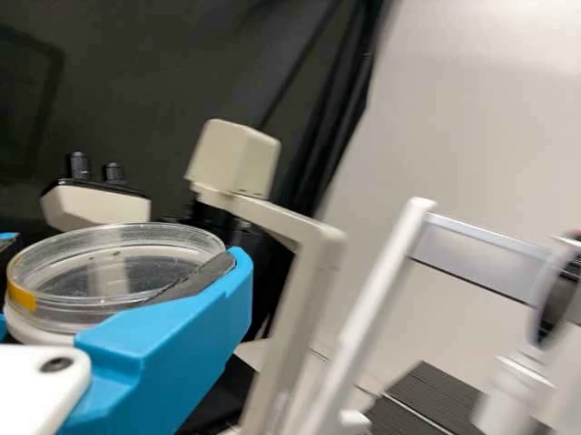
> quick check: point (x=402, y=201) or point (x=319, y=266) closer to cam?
point (x=319, y=266)
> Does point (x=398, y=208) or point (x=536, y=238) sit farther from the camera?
point (x=398, y=208)
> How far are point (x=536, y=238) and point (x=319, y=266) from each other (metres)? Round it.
0.67 m
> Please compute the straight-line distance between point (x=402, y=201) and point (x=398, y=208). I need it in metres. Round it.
0.02 m
